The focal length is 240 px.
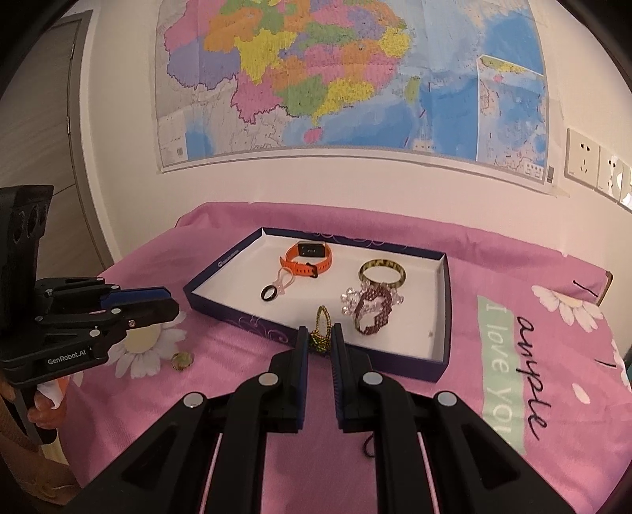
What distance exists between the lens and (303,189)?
1.457ft

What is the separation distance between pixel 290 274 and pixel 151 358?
0.212m

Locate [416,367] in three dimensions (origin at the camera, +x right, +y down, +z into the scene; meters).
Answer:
(0.081, 0.076, 0.176)

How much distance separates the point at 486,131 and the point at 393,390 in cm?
39.5

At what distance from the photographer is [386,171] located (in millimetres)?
366

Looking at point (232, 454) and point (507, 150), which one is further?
point (507, 150)

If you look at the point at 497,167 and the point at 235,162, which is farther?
the point at 235,162

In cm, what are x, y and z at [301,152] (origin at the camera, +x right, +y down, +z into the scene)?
(-3.0, -22.2, 40.4)

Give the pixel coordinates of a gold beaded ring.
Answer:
(321, 344)

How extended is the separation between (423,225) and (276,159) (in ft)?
0.979

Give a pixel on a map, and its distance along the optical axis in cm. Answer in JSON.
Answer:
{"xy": [336, 79], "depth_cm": 30.3}

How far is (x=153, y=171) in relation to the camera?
23.24 inches

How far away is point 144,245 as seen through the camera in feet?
1.529

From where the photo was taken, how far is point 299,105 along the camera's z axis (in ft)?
1.155

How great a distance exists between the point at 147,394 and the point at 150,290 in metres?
0.114

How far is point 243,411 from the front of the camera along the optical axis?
0.058m

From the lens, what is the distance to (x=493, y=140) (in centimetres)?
25.8

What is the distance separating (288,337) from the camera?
0.222 metres

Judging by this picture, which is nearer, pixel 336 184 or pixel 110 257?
pixel 336 184
